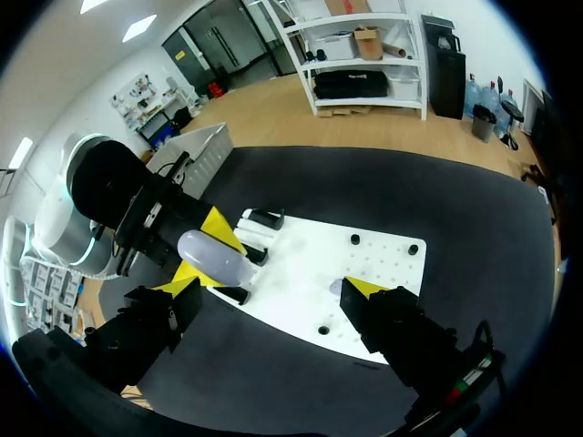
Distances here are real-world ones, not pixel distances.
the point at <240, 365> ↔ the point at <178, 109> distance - 4.48 m
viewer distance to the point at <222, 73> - 3.20 m
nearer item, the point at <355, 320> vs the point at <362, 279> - the point at <355, 320>
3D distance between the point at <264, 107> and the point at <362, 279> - 2.66 m
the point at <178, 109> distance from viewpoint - 3.32 m
